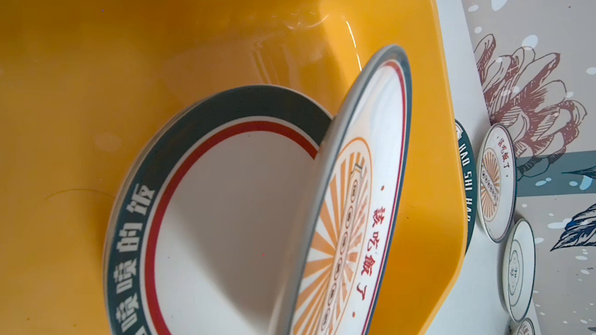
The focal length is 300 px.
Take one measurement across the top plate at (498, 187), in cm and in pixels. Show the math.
Actual span ≈ 17.8 cm
Edge pixels: (497, 124), (497, 241)
Span in pixels = 241 - 124 = 117 px
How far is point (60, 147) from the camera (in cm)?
14.4
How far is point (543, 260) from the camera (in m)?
0.642
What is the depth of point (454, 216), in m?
0.267
